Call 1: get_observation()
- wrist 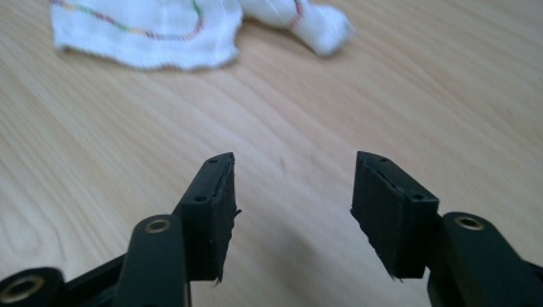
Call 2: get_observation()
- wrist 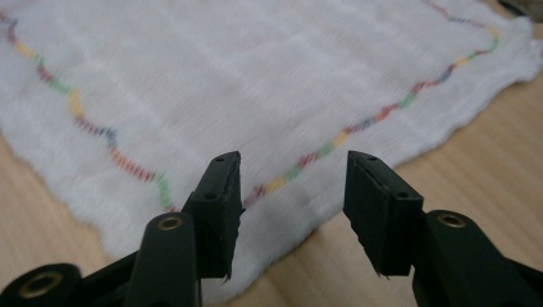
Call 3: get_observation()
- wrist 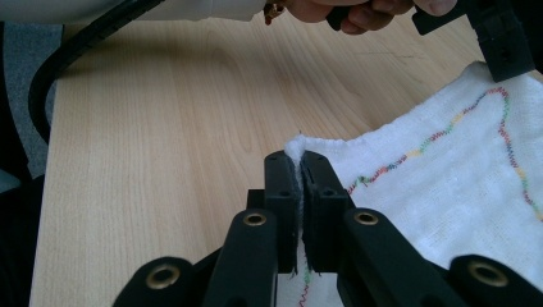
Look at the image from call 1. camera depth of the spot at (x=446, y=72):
20 cm
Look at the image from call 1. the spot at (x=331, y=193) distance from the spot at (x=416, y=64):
13 cm
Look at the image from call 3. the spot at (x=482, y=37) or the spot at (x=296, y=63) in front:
the spot at (x=482, y=37)
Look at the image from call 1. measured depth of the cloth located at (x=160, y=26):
19 cm
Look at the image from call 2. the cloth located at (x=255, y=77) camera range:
16 cm
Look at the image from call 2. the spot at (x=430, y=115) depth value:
16 cm
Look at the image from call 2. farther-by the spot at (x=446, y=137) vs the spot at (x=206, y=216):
8 cm
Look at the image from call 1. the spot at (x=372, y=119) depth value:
17 cm
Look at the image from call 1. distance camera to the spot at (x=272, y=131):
16 cm
